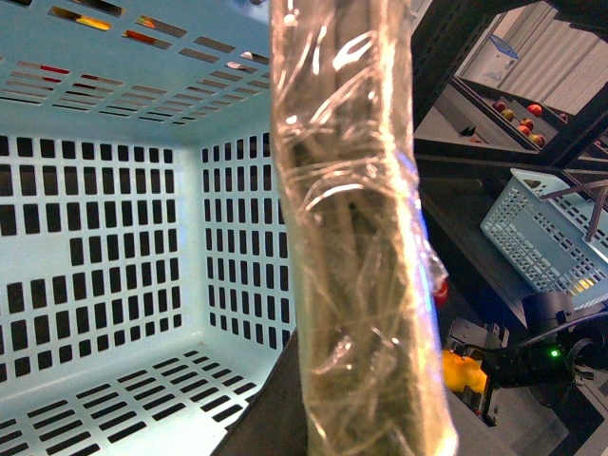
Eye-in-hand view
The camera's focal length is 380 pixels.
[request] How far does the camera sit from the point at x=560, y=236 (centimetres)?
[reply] Roughly 93 centimetres from the viewpoint.
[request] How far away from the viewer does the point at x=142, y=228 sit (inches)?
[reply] 12 inches.
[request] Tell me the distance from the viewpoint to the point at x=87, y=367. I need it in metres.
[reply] About 0.28 metres from the camera.
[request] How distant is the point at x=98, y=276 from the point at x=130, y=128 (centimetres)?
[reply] Around 12 centimetres, point to point.
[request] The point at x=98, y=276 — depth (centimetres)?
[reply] 29 centimetres from the camera.
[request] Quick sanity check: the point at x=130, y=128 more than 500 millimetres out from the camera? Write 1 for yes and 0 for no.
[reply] 0
